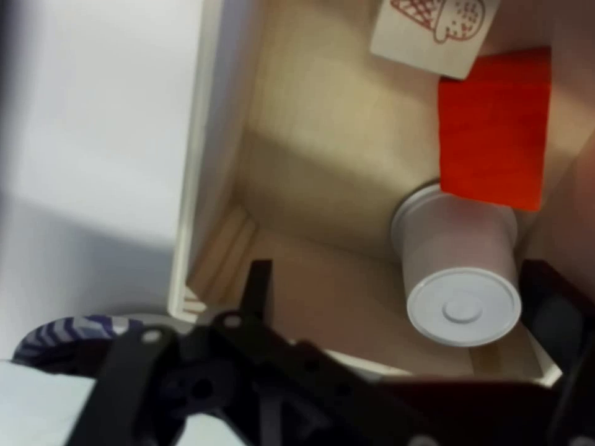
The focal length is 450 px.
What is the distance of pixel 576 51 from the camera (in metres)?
0.153

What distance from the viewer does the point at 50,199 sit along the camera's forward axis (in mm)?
225

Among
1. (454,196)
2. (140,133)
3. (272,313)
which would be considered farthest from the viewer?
(140,133)

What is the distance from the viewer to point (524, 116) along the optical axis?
0.466 ft

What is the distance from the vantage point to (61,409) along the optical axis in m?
0.217

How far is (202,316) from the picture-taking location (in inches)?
6.01

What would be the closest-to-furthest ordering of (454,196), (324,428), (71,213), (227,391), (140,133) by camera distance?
(324,428) < (227,391) < (454,196) < (140,133) < (71,213)

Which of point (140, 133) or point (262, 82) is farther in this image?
point (140, 133)

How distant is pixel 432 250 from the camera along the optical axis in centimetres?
16.0

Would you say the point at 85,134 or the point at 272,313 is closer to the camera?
the point at 272,313

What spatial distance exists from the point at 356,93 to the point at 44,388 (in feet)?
0.614

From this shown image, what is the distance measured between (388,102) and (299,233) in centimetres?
7.1

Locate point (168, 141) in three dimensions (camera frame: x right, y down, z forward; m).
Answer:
(-0.055, -0.035, 0.198)

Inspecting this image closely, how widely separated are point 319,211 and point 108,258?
119 millimetres

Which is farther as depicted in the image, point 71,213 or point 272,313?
point 71,213

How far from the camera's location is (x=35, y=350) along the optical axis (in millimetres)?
227

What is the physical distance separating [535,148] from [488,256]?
0.038 metres

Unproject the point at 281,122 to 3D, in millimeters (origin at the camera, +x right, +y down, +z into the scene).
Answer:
(-6, -40, 182)

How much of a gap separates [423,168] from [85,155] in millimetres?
149

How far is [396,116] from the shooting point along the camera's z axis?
0.173 metres

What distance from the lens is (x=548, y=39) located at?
153 millimetres

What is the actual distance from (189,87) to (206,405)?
0.123 metres

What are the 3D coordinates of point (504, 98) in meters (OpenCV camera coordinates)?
(0.065, -0.039, 0.141)
